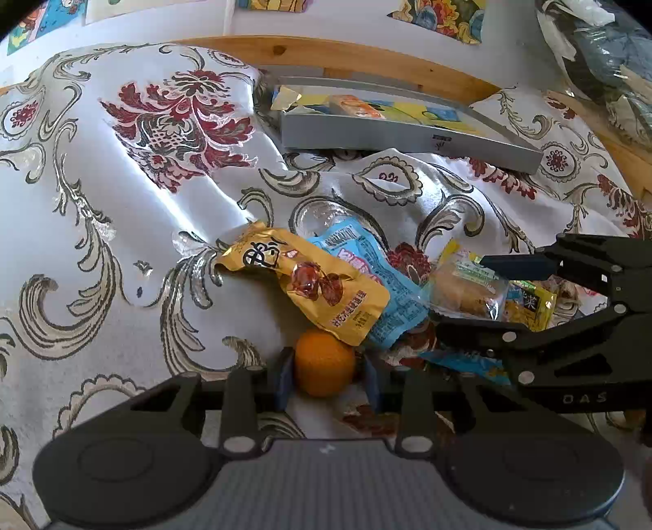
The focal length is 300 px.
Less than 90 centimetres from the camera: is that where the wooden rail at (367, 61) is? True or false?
True.
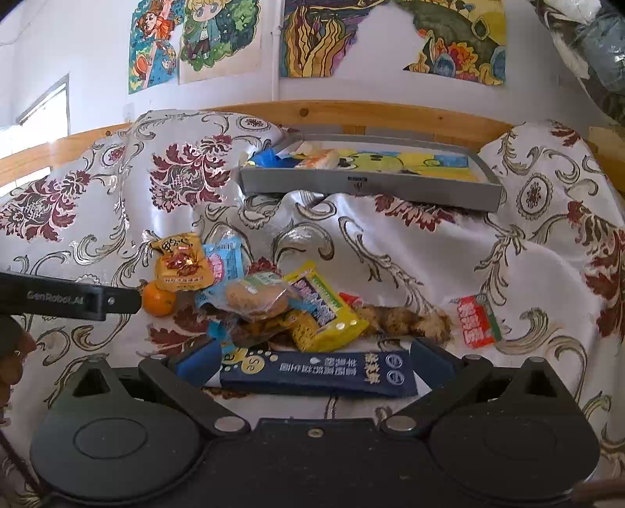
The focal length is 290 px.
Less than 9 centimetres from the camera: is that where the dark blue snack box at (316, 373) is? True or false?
False.
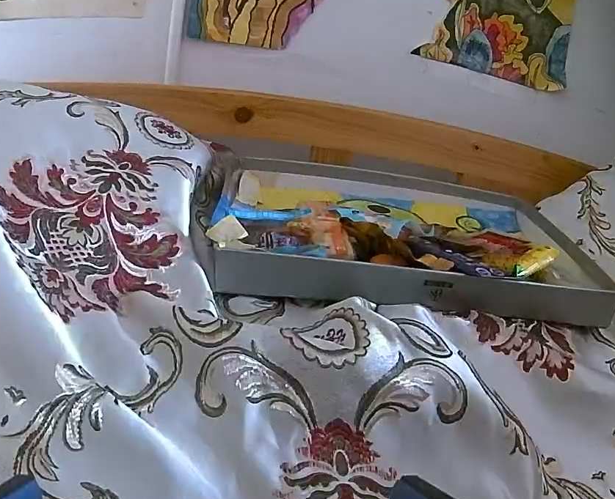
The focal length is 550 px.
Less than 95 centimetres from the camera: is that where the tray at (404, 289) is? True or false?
True.
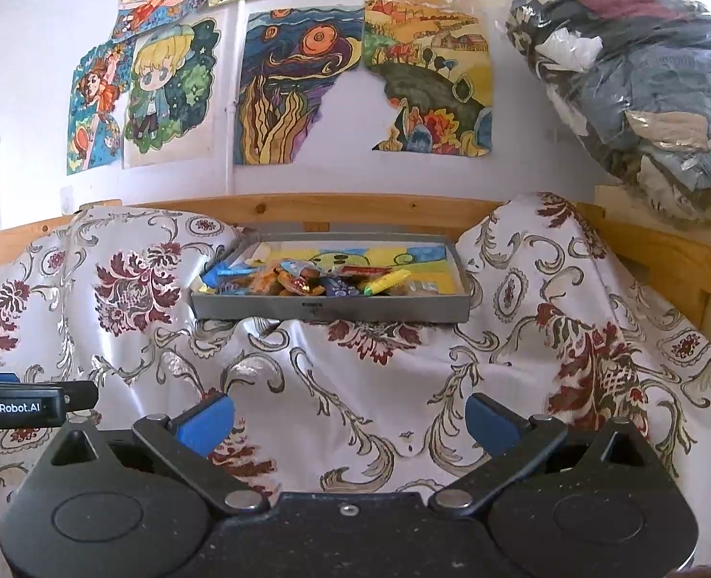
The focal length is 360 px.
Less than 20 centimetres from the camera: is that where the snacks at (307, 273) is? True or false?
False.
